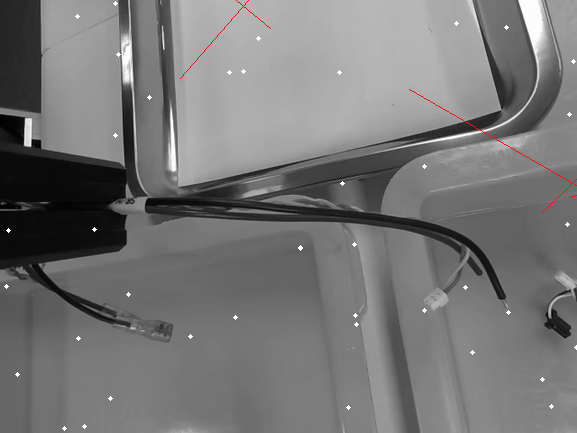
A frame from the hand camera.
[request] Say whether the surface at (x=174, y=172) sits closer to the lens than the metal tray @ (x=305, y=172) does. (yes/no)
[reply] no
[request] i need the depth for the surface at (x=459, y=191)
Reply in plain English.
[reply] The distance between the camera and the surface at (x=459, y=191) comes out to 139 mm.
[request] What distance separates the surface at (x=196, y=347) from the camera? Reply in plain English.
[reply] The surface at (x=196, y=347) is at a depth of 245 mm.
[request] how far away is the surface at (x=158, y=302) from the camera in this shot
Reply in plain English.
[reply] The range from the camera to the surface at (x=158, y=302) is 261 mm.
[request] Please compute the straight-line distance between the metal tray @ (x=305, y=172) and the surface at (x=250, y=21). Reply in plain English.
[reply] As the crow flies, the metal tray @ (x=305, y=172) to the surface at (x=250, y=21) is 137 mm.
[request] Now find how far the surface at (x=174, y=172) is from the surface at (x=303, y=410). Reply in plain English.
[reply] Going straight from the surface at (x=303, y=410) to the surface at (x=174, y=172) covers 182 mm.
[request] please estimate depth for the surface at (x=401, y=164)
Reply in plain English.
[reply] The surface at (x=401, y=164) appears at a camera distance of 182 mm.
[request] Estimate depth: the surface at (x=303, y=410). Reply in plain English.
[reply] From where the picture was taken, the surface at (x=303, y=410) is about 212 mm away.
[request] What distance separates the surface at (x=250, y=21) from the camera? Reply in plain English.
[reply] From where the picture was taken, the surface at (x=250, y=21) is about 261 mm away.
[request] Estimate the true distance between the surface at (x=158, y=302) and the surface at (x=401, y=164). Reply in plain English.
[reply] Taking depth into account, the surface at (x=158, y=302) and the surface at (x=401, y=164) are 196 mm apart.
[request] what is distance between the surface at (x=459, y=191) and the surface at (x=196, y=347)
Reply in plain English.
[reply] Straight-line distance, the surface at (x=459, y=191) to the surface at (x=196, y=347): 197 mm.
